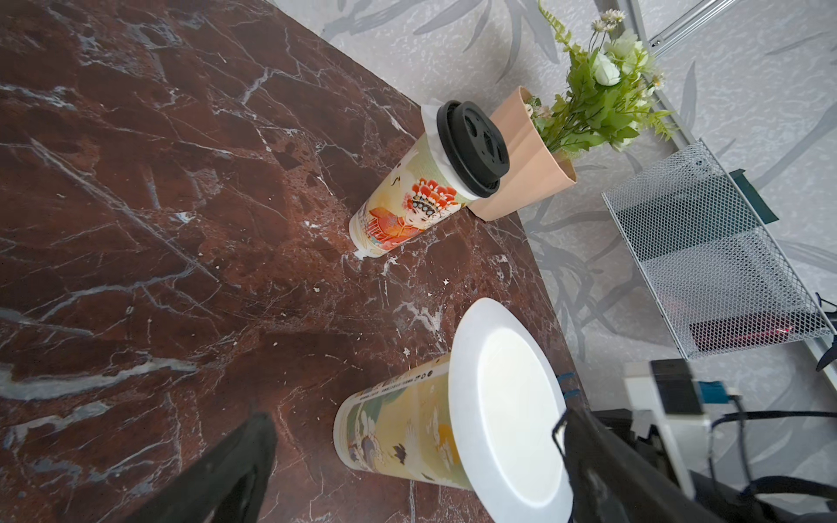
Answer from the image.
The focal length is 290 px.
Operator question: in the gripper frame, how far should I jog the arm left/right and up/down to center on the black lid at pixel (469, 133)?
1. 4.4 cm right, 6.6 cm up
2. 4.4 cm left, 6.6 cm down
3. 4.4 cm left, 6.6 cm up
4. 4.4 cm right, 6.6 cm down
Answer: 1. 4.4 cm right, 6.6 cm up
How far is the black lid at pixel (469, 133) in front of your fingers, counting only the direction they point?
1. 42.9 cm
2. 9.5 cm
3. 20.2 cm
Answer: 3. 20.2 cm
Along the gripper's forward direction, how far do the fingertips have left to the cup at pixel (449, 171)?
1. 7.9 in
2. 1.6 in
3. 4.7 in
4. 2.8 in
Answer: 1. 7.9 in
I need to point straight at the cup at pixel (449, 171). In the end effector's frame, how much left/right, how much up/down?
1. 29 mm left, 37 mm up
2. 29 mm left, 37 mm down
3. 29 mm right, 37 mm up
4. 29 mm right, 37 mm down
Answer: 3. 29 mm right, 37 mm up
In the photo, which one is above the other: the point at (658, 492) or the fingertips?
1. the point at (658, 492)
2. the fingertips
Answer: 2. the fingertips
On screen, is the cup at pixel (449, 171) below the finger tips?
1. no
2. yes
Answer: 1. no
